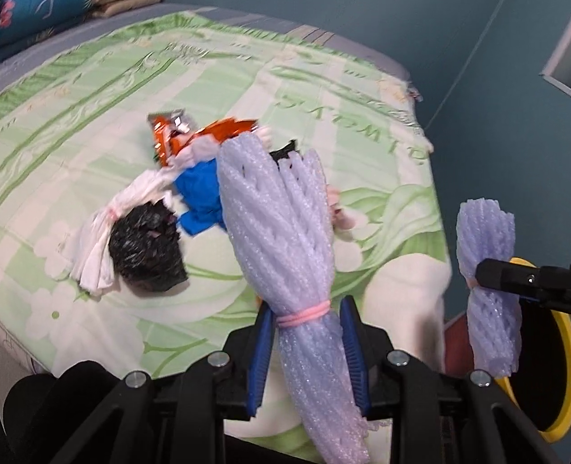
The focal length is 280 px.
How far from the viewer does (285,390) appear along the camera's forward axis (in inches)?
7.96

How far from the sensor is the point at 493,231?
0.491 ft

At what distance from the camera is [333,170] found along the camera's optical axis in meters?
0.412

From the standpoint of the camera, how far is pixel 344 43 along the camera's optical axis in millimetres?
1195

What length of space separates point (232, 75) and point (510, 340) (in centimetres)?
66.2

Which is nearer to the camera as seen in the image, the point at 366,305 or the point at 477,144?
the point at 366,305

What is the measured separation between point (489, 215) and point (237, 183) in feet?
0.551

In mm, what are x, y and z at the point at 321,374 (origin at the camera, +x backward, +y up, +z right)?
(-98, -56, 13)

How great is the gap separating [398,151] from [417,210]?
0.534 ft

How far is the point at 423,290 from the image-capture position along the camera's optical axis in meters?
0.305

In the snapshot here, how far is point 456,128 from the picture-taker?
3.771 ft

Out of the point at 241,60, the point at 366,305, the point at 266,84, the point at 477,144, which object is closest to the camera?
the point at 366,305

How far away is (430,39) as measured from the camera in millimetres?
1167

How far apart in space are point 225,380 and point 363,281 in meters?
0.244

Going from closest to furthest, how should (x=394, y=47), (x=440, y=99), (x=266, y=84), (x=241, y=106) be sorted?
(x=241, y=106) < (x=266, y=84) < (x=394, y=47) < (x=440, y=99)

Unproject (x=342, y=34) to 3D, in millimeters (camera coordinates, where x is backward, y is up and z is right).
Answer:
(-1342, 1194, 315)

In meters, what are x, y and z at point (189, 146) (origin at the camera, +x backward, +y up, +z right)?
(-0.288, 0.095, -0.109)

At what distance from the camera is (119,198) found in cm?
24.9

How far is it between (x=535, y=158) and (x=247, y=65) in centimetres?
84.9

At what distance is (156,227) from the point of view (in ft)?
0.734

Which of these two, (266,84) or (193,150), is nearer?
(193,150)

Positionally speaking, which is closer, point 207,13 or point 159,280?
point 159,280

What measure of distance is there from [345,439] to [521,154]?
955 mm
